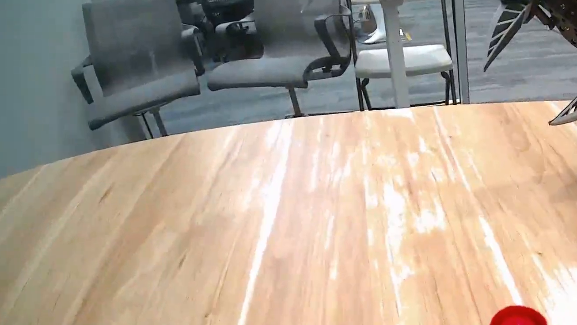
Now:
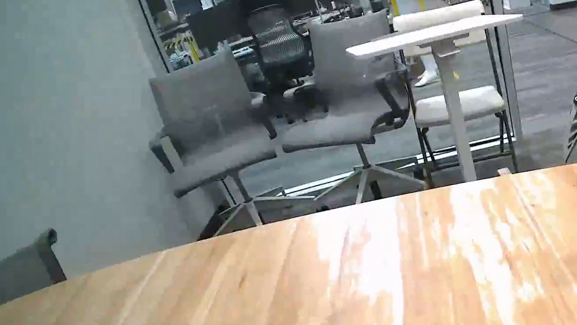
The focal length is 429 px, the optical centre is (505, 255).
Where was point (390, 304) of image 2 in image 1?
[258, 223]
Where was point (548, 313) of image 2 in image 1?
[445, 245]
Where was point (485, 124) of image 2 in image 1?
[432, 88]
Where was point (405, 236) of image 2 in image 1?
[297, 155]
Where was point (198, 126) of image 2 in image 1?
[124, 57]
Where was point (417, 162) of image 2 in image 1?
hidden
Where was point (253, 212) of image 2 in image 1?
hidden
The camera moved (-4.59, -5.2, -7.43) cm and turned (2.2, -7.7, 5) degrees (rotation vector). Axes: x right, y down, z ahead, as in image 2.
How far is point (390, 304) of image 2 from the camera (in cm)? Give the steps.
Same point in image 1: (258, 223)
Lens distortion: too large to triangulate
Depth ≈ 48.6 cm
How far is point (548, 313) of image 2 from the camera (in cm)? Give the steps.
Same point in image 1: (445, 245)
Lens distortion: small
Without the rotation = (445, 245) rotated by (-2.2, 7.7, -5) degrees = (503, 264)
Parallax in y = 264 − 313 = -49 px
Pixels from centre = 264 − 255 = 9 px
Depth = (focal length × move down − pixels from centre × move ahead) / parallax = (429 × (-5.2) − 9 × (-7.43)) / (-49) = (-2230.8 − (-66.87)) / (-49) = -2163.93 / (-49) = 44.2 cm
